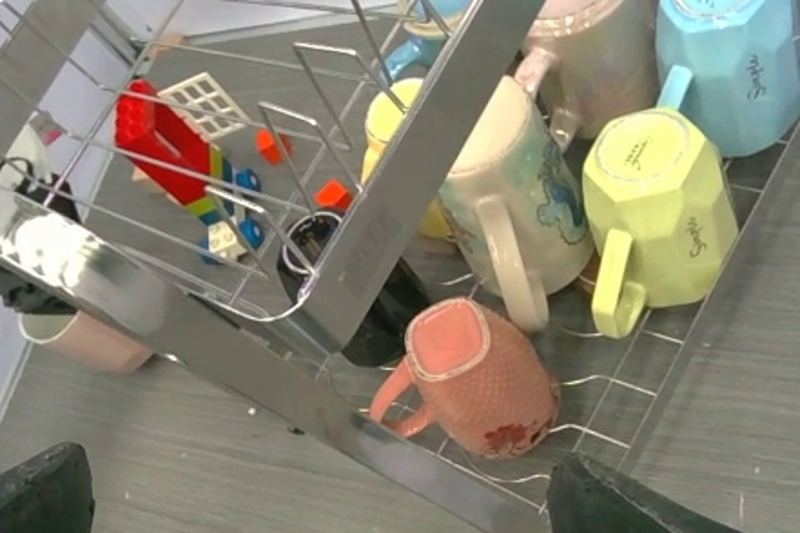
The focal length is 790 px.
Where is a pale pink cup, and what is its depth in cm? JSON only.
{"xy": [479, 376], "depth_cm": 44.9}
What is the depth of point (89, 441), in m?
0.786
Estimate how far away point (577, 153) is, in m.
0.592
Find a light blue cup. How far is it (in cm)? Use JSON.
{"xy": [730, 35], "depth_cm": 43.9}
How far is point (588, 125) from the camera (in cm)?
56.5
